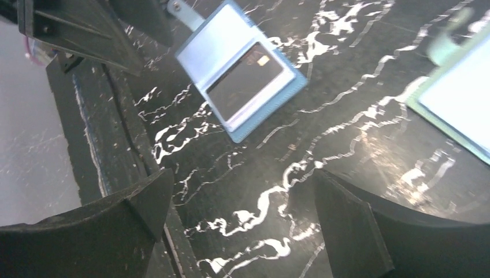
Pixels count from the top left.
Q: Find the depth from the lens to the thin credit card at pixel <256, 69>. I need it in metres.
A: 0.28 m
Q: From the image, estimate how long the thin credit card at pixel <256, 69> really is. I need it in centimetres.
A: 9 cm
